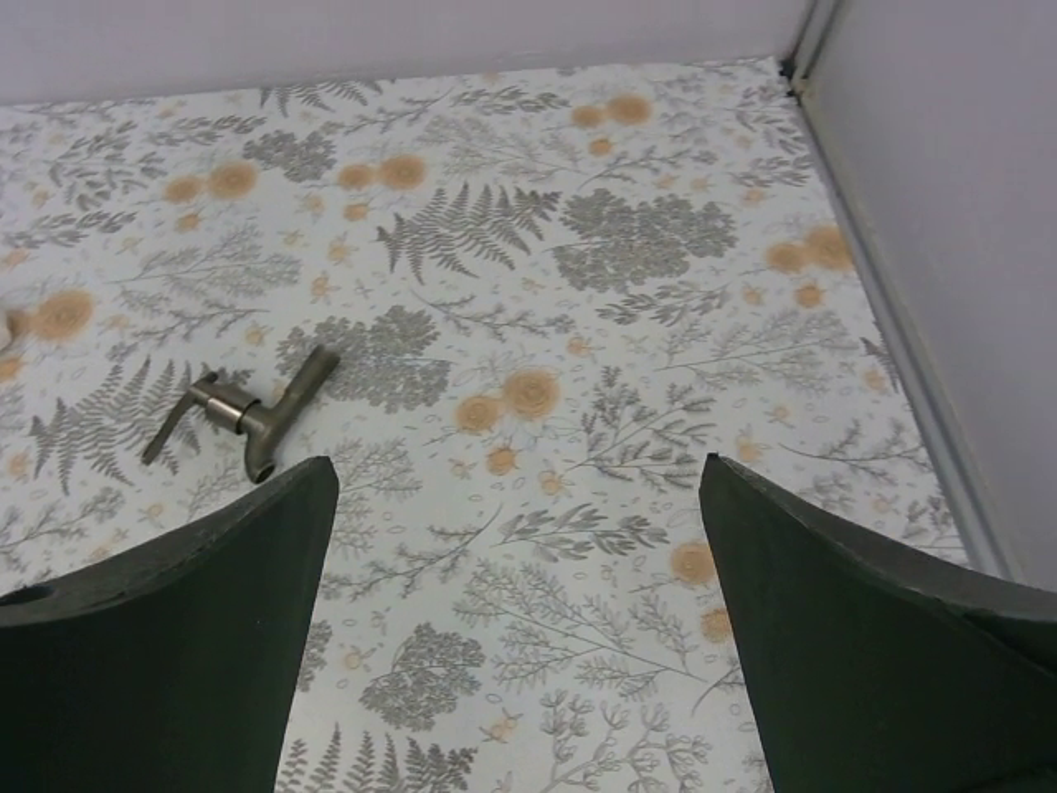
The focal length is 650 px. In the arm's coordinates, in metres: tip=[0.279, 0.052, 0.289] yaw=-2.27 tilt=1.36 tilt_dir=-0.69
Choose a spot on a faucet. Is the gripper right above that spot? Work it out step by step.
Faucet: pixel (233, 408)
Spot straight below the gripper: (526, 632)
Offset right in the image: about -0.196 m
Offset up in the image: about 0.140 m
Image right, in the arm's axes = (cos(yaw), sin(yaw)) = (cos(-2.27), sin(-2.27)) = (-0.644, -0.765)
Image up, in the arm's axes = (-sin(yaw), cos(yaw)) = (0.765, -0.644)
Move = offset right * image right + offset up * image up = -0.196 * (-0.644, -0.765) + 0.140 * (0.765, -0.644) = (0.233, 0.060) m
New position = tip + move = (0.279, 0.052) + (0.233, 0.060) = (0.512, 0.112) m
Distance to move = sqrt(0.233^2 + 0.060^2) = 0.241 m
Lined up (within 0.02 m)? 0.241 >= 0.02, so no
